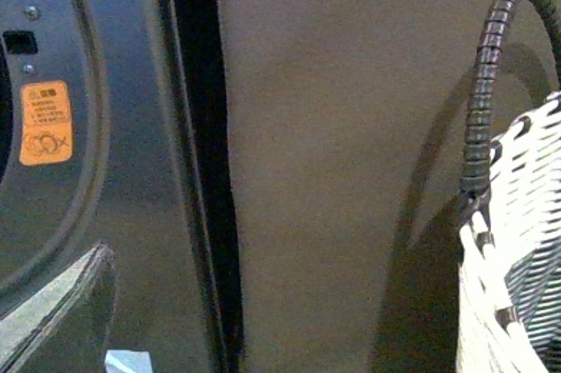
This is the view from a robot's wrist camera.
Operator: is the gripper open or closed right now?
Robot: I can't tell from this frame, since the gripper's jaws aren't clearly in view.
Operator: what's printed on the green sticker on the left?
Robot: The sticker is orange, not green.
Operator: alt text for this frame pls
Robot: A white woven basket with a dark handle beside grey metallic panels, one with an orange warning label.
Operator: How far do the fingertips need to slide left or right to match up with the spot located at (x=47, y=133), in mm?
Robot: 176 mm to the left
Operator: Suppose you drive the end effector forward by 300 mm. Would you still come up short of the dark looped handle located at (x=490, y=59)? Yes or no?
Robot: no
